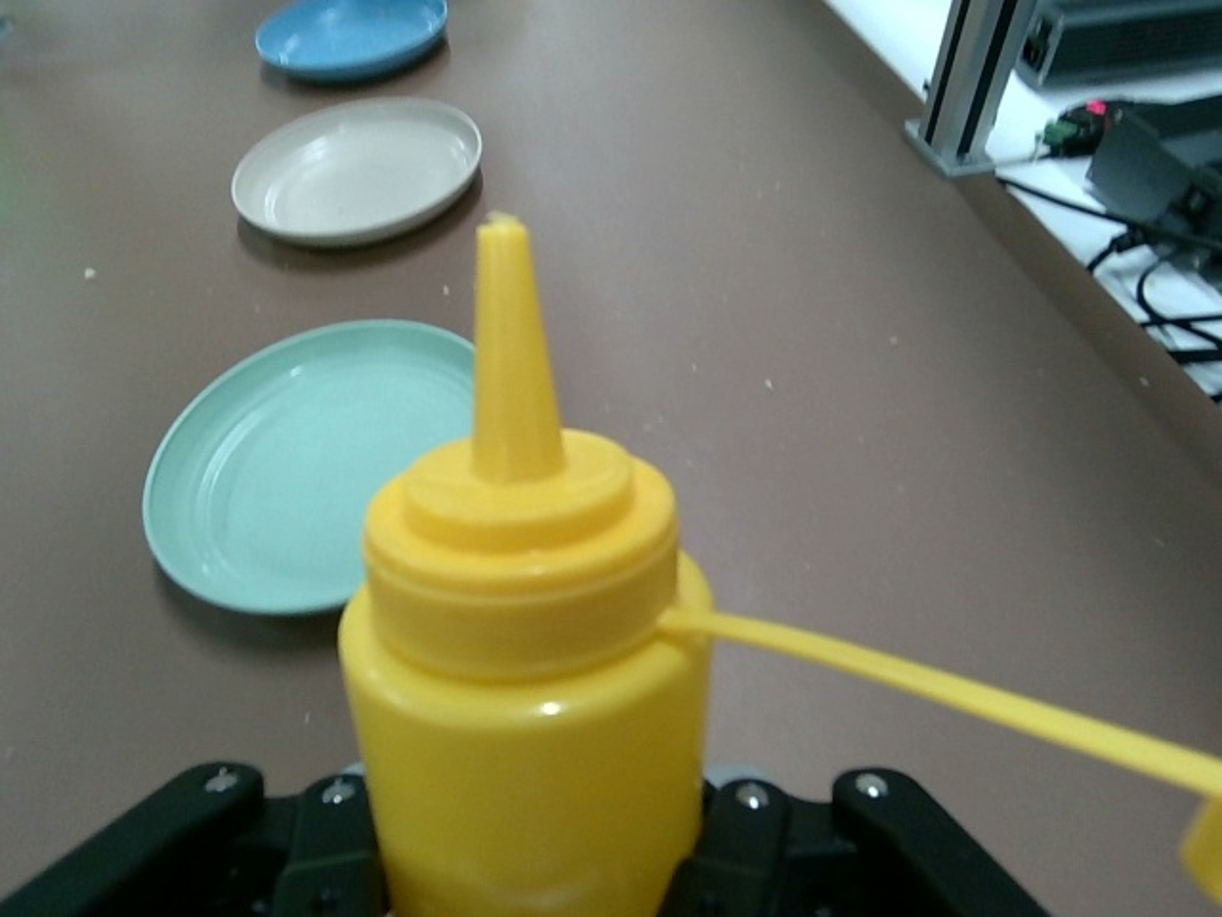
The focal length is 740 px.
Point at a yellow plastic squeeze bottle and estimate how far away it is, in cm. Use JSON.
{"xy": [527, 711], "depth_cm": 8.2}
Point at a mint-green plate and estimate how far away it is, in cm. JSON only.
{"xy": [270, 469], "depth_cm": 41.6}
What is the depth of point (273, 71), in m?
0.76
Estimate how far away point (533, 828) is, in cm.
8.7
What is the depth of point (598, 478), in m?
0.09
